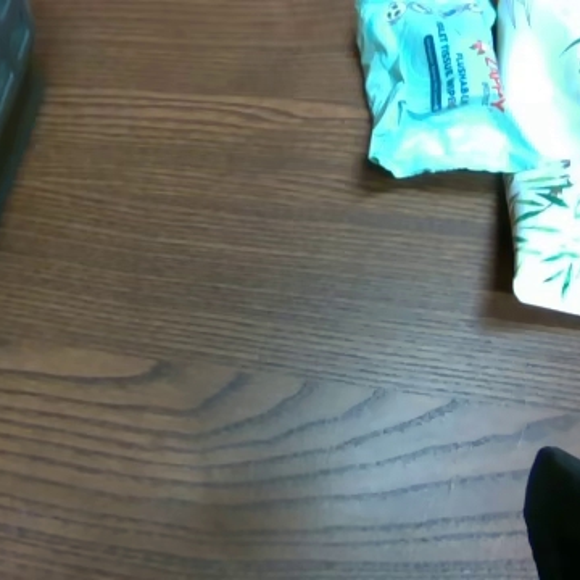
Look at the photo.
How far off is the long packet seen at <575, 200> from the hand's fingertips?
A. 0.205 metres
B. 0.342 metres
A
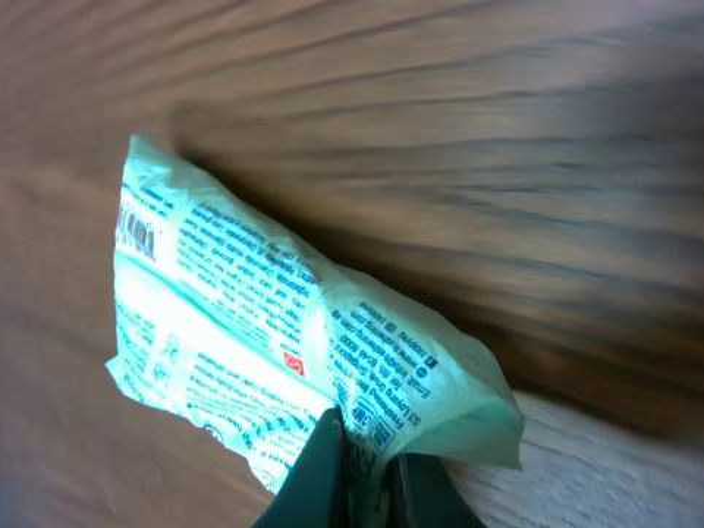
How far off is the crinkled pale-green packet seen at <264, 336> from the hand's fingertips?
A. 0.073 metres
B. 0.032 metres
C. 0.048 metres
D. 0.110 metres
B
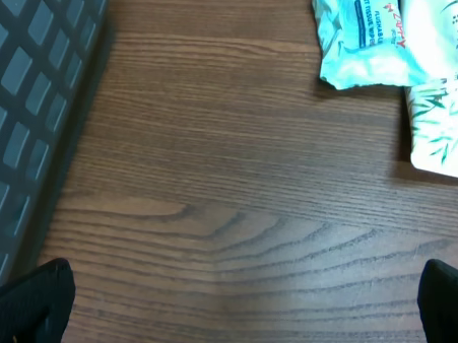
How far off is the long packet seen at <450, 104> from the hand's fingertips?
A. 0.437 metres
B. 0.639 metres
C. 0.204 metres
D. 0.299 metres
C
